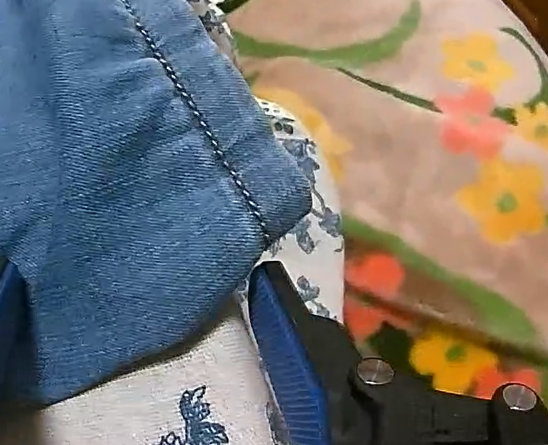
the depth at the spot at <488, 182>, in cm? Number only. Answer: 41.1
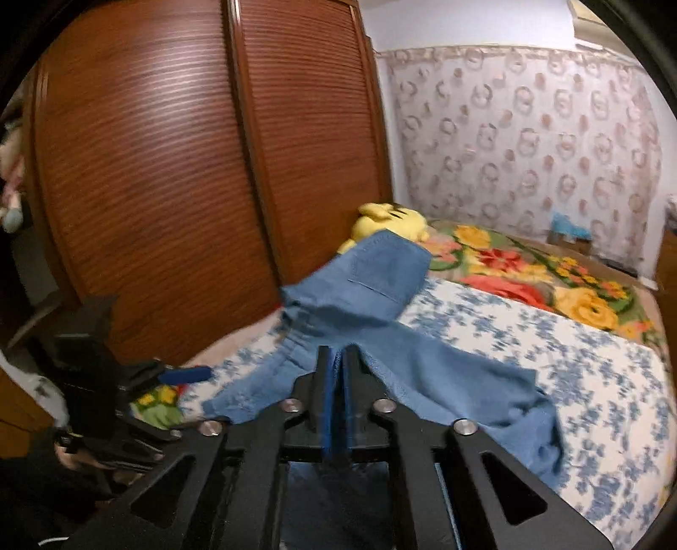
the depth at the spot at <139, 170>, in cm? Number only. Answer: 50.4
